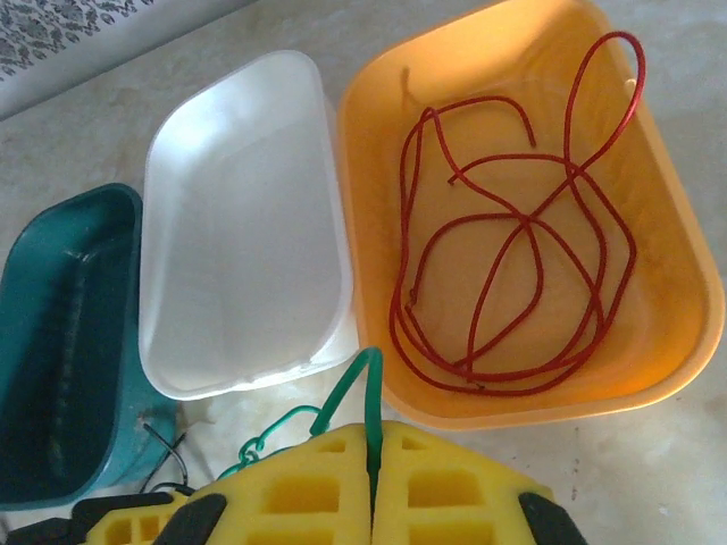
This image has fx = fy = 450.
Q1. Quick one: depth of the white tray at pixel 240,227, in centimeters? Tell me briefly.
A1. The white tray at pixel 240,227 lies at roughly 38.0 cm from the camera.

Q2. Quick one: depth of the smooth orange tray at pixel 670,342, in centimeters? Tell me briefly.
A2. The smooth orange tray at pixel 670,342 lies at roughly 21.1 cm from the camera.

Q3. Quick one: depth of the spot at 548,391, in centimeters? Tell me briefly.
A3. The spot at 548,391 lies at roughly 25.0 cm from the camera.

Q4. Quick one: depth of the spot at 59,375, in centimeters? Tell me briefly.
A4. The spot at 59,375 lies at roughly 40.8 cm from the camera.

